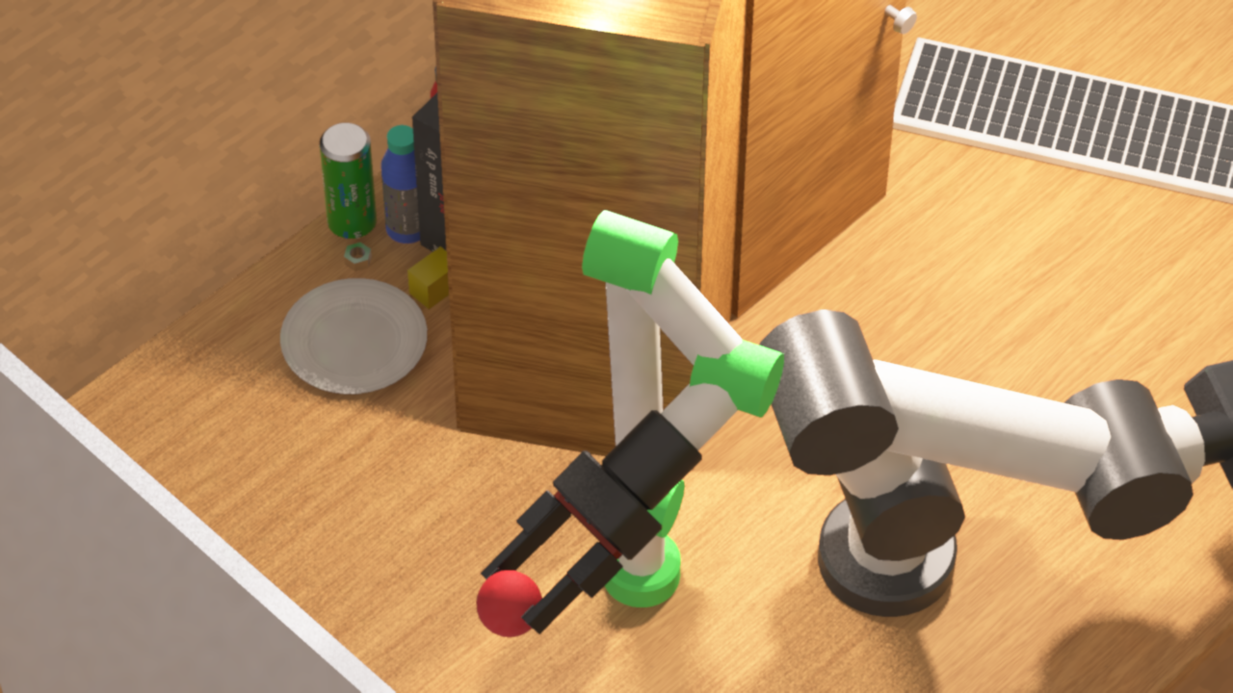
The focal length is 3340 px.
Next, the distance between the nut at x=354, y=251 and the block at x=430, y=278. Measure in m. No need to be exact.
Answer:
around 0.1 metres
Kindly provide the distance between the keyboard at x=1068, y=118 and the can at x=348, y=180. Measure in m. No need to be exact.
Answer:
around 0.8 metres
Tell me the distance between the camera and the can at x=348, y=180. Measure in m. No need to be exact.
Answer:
around 3.5 metres
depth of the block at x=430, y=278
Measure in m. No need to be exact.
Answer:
around 3.5 metres
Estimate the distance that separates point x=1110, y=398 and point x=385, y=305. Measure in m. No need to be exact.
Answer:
around 0.8 metres
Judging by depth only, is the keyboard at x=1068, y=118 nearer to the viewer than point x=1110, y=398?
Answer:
no
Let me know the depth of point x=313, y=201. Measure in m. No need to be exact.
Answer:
around 4.8 metres
